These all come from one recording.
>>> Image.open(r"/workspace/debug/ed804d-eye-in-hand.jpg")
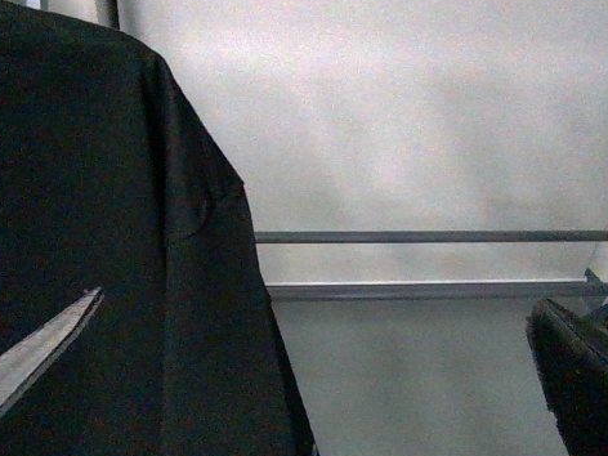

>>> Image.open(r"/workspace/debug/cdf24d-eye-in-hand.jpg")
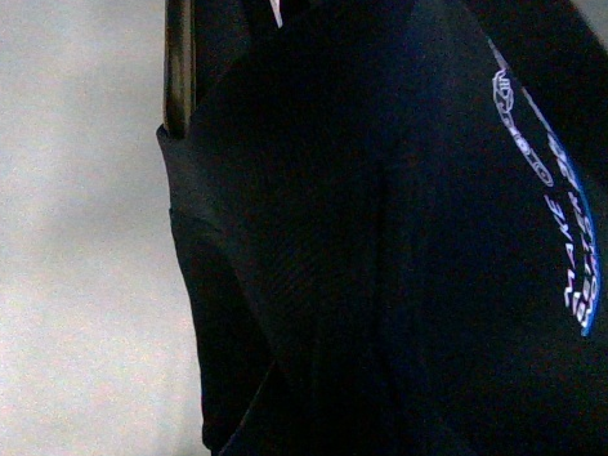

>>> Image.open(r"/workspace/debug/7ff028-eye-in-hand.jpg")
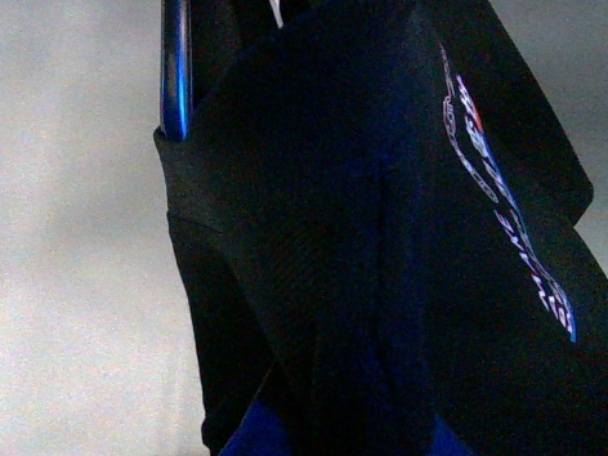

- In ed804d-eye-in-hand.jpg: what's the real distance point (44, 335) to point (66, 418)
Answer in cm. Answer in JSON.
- {"answer_cm": 1.5}
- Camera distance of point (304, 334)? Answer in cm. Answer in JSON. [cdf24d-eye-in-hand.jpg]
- {"answer_cm": 7.1}
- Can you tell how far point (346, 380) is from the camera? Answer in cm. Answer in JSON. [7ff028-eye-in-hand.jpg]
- {"answer_cm": 6.8}
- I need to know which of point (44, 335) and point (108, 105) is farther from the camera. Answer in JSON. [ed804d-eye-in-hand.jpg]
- {"answer": "point (108, 105)"}
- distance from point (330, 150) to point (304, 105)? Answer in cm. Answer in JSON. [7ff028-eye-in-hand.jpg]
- {"answer_cm": 0.7}
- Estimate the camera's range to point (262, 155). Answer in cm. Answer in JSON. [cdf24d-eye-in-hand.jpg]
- {"answer_cm": 7.3}
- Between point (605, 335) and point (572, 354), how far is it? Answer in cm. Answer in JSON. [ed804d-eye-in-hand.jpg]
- {"answer_cm": 0.6}
